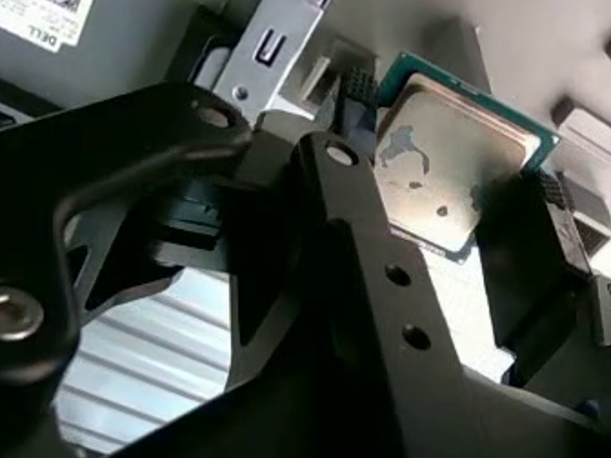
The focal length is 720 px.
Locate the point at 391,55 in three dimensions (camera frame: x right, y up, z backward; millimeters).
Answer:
(47, 94, -384)

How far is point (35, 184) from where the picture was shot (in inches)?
3.31

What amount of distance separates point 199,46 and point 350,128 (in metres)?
0.106

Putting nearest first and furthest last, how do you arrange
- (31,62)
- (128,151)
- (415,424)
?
(415,424), (128,151), (31,62)

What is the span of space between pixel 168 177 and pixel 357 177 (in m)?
0.028

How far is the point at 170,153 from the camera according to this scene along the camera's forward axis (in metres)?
0.098

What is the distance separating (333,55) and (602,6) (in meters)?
0.144

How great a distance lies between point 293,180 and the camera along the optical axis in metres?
0.111

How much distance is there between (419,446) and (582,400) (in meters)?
0.042

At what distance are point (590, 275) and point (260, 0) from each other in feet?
0.423

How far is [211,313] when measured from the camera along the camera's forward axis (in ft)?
1.673

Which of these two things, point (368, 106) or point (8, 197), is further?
point (368, 106)

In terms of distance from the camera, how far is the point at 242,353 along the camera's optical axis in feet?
0.351

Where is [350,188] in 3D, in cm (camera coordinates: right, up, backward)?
(0.7, 0.6, -10.4)

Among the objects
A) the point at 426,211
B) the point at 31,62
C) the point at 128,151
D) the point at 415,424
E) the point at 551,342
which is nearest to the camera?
the point at 415,424

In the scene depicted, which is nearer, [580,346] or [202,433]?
[202,433]

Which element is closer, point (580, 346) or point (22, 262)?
point (22, 262)

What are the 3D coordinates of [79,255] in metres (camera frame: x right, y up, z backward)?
(-0.028, -0.003, -0.094)

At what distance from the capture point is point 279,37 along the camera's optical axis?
0.692ft

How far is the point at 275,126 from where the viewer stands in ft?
0.413

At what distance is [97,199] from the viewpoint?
0.289ft

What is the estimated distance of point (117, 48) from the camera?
23.3 cm

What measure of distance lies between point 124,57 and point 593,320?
176 mm
